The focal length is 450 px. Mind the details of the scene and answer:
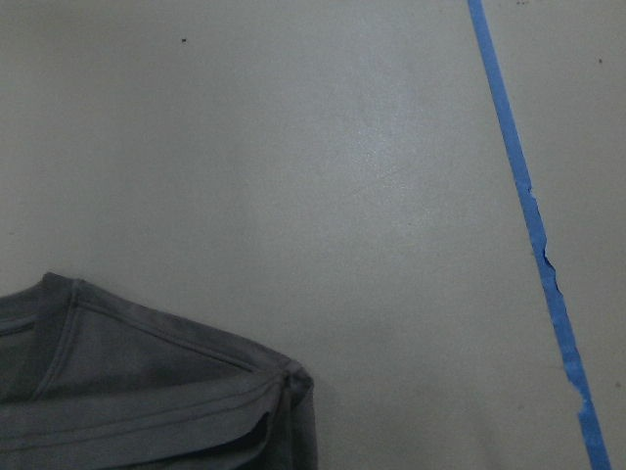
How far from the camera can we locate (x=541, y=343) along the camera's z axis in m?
0.258

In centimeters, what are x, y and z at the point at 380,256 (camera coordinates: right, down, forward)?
(4.1, 1.4, 27.7)

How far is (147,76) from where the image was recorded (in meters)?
0.324

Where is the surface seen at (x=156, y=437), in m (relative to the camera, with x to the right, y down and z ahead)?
(-0.086, 0.111, 0.246)

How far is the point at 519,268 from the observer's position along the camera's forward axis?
272 mm

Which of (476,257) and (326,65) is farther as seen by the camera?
(326,65)

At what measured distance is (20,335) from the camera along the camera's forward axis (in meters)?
0.266

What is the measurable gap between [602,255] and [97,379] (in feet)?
1.003

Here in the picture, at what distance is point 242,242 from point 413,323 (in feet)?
0.376

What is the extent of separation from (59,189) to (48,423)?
0.144m

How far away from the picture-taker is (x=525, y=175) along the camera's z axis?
0.291 meters

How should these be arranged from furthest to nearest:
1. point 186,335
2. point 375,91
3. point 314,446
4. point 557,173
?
point 375,91, point 557,173, point 186,335, point 314,446

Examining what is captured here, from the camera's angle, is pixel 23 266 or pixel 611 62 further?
pixel 611 62

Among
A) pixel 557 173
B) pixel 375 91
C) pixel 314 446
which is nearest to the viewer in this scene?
pixel 314 446

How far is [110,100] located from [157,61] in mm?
45

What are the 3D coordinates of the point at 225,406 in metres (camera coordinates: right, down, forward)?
(-0.049, 0.096, 0.250)

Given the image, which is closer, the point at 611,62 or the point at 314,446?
the point at 314,446

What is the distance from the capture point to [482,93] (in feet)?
1.024

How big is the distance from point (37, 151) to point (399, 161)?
0.802 feet

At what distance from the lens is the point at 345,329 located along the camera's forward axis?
0.263 meters

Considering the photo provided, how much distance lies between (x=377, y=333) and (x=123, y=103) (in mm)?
233

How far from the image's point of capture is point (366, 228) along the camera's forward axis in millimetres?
283

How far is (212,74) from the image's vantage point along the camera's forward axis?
323 mm
